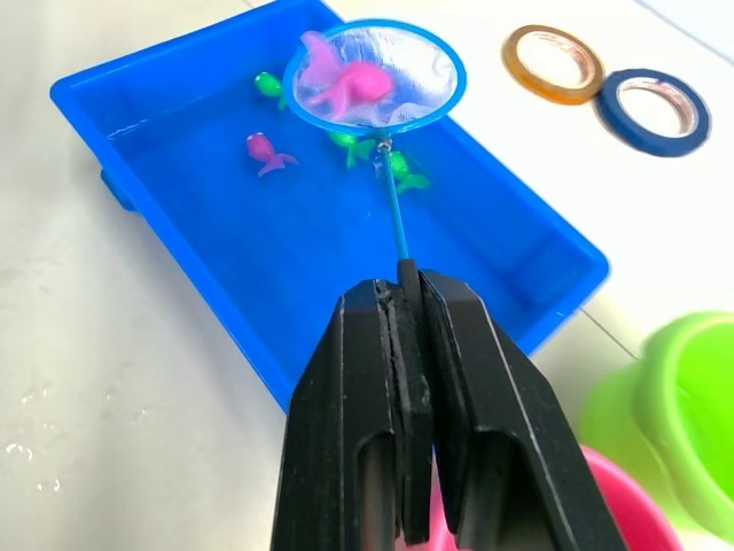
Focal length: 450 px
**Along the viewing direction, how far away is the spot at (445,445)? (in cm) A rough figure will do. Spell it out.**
Six centimetres.

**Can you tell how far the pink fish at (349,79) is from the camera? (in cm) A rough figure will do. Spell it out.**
Nineteen centimetres.

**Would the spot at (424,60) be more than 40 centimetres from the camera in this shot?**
Nope.

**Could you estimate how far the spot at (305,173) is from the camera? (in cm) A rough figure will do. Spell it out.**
Thirty-one centimetres.

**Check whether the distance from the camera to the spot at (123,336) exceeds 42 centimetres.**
Nope.

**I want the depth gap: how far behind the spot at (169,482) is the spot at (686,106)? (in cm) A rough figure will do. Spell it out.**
Twenty centimetres.

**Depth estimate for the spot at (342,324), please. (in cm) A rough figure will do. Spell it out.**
Seven centimetres.

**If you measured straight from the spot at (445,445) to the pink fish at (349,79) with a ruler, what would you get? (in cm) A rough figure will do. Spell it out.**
Seventeen centimetres.

